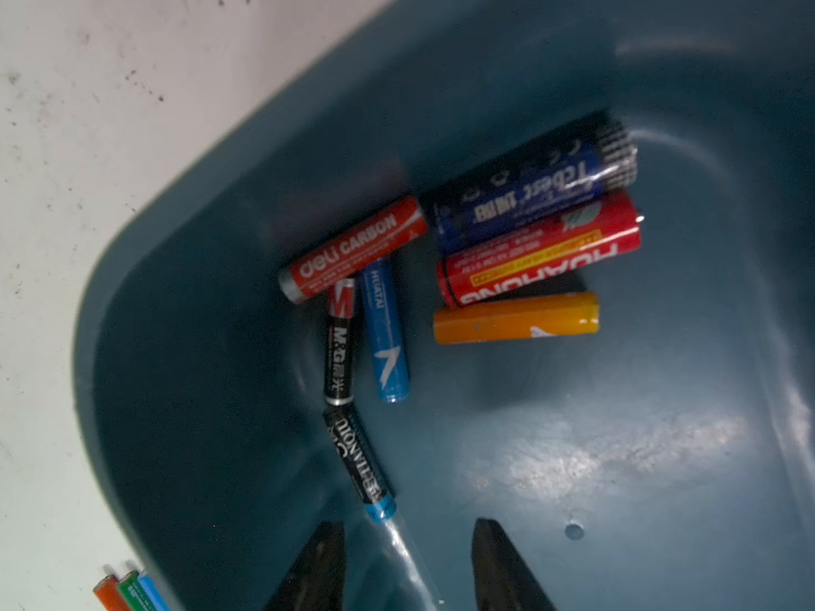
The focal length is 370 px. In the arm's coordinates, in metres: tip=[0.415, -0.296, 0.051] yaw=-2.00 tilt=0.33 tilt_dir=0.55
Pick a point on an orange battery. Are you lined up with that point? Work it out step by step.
Orange battery: at (551, 314)
Spot straight below the gripper: (442, 451)
Error right in the image ≈ 0.029 m
Error up in the image ≈ 0.051 m
Image right, in the arm's axes = (cos(yaw), sin(yaw)) = (cos(-2.00), sin(-2.00)) = (-0.416, -0.909)
Image up, in the arm's axes = (-sin(yaw), cos(yaw)) = (0.909, -0.416)
Move = error right × image right + error up × image up = 0.029 × (-0.416, -0.909) + 0.051 × (0.909, -0.416) = (0.034, -0.048) m
Target = tip + move = (0.415, -0.296) + (0.034, -0.048) = (0.449, -0.344) m
Length of the move = √(0.034² + (-0.048)²) = 0.059 m
Lined up (within 0.02 m)? 0.059 ≥ 0.02, so no
